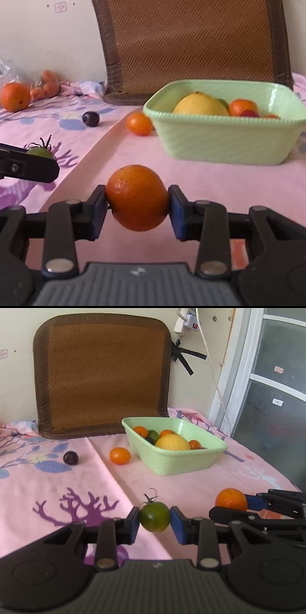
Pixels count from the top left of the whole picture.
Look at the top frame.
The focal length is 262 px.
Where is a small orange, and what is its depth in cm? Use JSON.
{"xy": [137, 197], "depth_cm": 11.9}
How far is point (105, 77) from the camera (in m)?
0.607
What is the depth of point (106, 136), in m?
0.318
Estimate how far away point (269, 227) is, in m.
0.071
